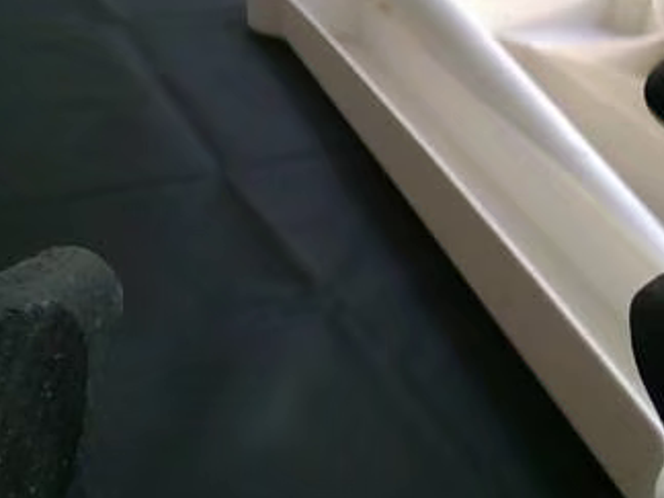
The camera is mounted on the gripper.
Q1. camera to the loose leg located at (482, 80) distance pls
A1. 0.371 m

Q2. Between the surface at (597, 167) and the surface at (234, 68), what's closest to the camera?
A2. The surface at (597, 167)

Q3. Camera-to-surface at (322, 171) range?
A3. 0.368 m

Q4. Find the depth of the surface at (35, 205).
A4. 0.328 m

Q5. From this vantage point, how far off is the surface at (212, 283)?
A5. 0.296 m

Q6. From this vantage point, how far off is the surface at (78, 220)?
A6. 0.323 m

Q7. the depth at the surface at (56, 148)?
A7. 0.366 m

